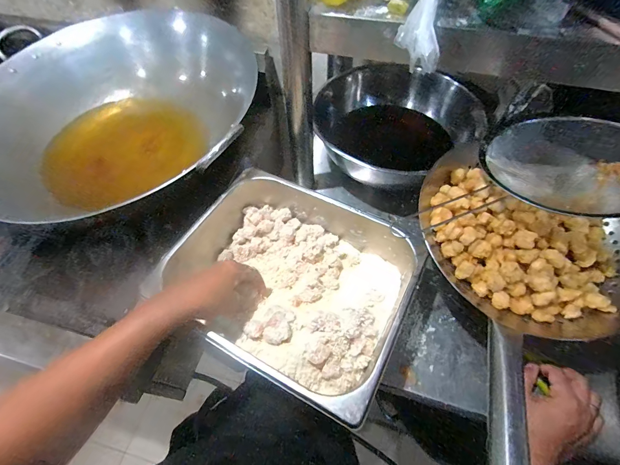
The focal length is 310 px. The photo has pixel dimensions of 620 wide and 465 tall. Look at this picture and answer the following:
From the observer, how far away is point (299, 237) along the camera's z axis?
525 mm

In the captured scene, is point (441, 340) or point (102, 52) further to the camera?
point (102, 52)

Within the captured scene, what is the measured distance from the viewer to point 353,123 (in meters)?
0.674

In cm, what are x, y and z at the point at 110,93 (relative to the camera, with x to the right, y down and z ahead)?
(-49.4, -34.3, 77.2)

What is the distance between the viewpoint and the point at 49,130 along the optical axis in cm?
73.5

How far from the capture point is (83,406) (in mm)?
287

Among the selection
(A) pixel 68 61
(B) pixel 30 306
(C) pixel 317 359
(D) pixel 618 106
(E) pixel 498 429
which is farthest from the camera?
(A) pixel 68 61

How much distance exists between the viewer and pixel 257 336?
15.59 inches

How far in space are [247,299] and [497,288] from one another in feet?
1.076

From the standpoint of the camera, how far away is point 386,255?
0.499 meters

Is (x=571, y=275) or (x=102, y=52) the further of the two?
(x=102, y=52)

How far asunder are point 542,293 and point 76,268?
0.741 m

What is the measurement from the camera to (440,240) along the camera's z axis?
44.1 cm

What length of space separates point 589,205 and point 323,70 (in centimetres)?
52.7

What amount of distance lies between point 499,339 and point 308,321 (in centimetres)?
22.3

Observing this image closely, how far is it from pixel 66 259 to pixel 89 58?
48.2 cm

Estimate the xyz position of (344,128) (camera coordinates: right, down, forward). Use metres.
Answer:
(0.075, -0.226, 0.680)

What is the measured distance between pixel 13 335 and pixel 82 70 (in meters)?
0.596

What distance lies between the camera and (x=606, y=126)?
43.3 cm

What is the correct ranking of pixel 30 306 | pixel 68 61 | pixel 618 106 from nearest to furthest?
1. pixel 618 106
2. pixel 30 306
3. pixel 68 61

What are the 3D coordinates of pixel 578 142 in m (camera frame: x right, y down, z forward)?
(0.390, -0.131, 0.455)

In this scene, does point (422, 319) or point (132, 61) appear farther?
point (132, 61)

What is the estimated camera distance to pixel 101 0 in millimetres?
772
